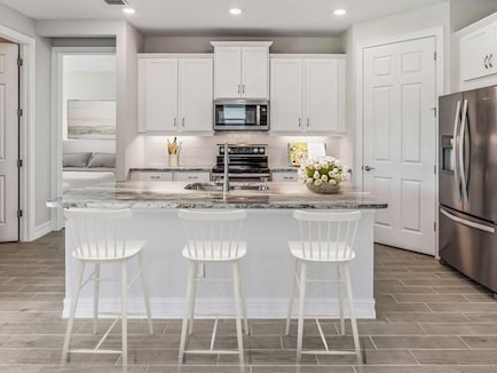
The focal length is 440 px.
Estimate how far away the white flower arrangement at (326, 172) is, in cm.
325.8
